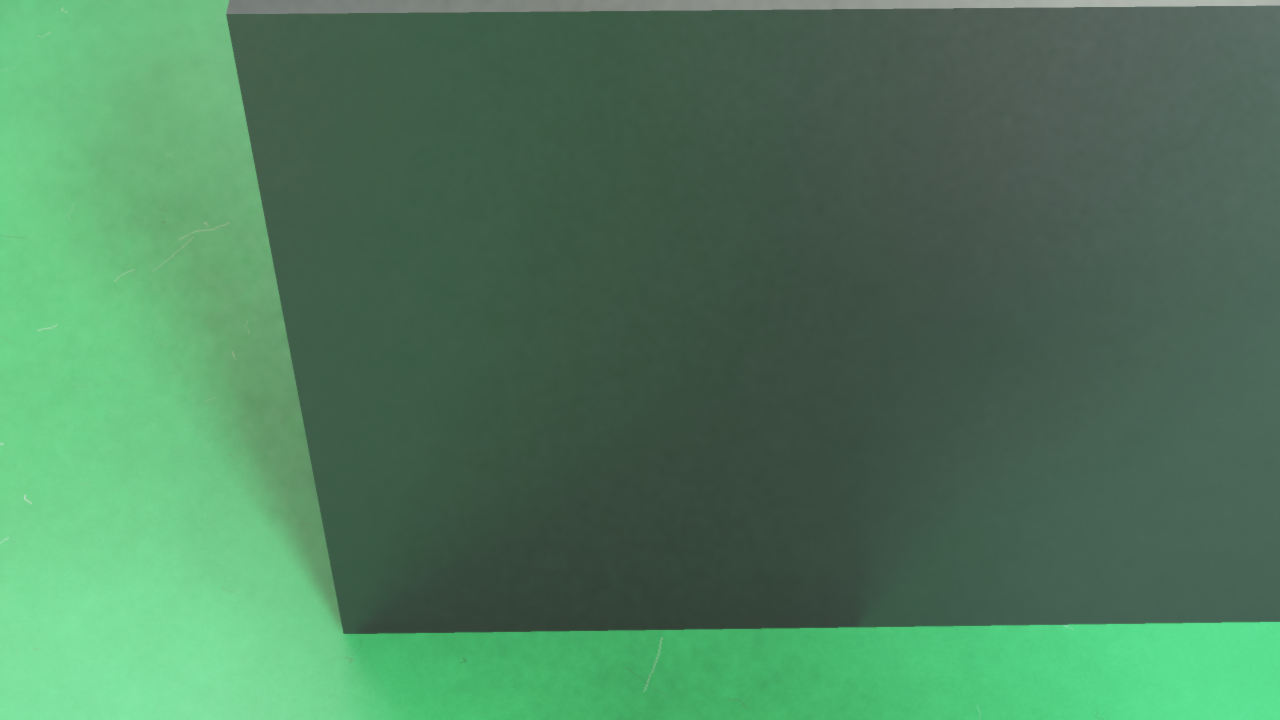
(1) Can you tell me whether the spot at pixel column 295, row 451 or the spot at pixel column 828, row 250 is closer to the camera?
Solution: spot at pixel column 828, row 250
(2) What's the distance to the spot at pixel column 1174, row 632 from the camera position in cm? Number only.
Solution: 42.5
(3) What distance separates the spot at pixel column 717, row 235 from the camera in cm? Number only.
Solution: 33.8
